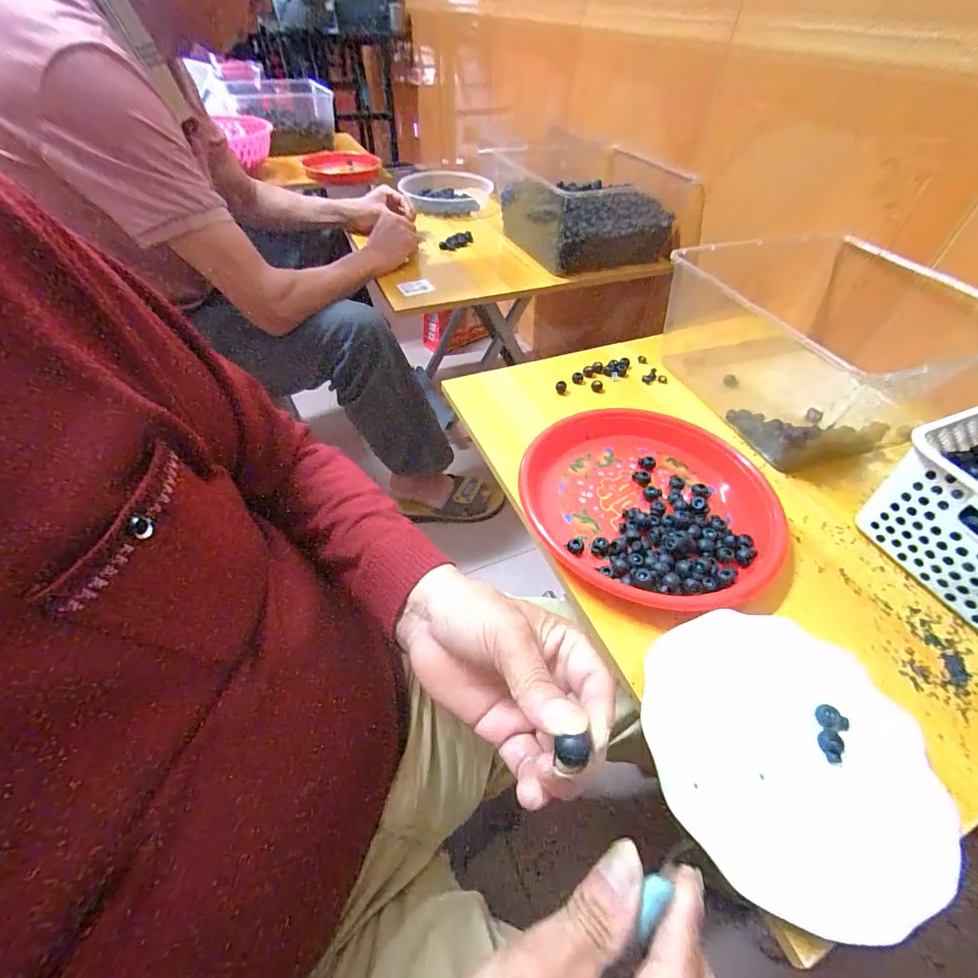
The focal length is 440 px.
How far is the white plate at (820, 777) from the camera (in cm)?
30.3
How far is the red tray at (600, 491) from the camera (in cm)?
44.5
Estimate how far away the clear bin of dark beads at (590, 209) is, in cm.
92.3
